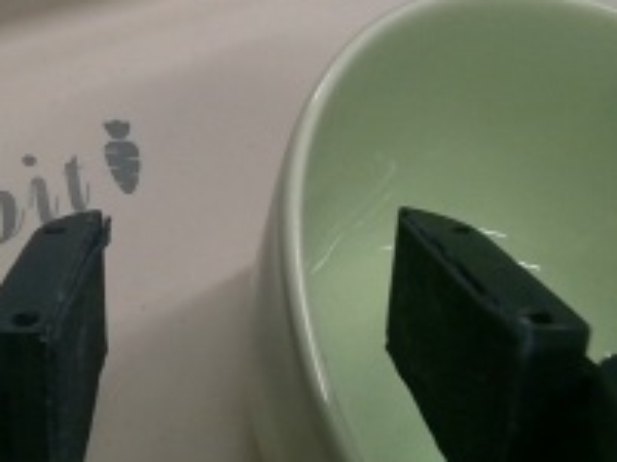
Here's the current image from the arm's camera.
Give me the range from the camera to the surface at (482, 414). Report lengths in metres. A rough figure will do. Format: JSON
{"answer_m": 0.08}
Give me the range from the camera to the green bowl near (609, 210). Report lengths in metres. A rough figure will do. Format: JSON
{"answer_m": 0.16}
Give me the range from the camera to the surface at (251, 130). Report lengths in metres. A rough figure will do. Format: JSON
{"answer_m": 0.17}
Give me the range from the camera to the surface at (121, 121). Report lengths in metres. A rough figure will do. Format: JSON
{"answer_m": 0.16}
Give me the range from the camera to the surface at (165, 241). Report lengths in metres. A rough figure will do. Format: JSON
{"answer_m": 0.15}
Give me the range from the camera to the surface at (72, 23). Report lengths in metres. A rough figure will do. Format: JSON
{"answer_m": 0.16}
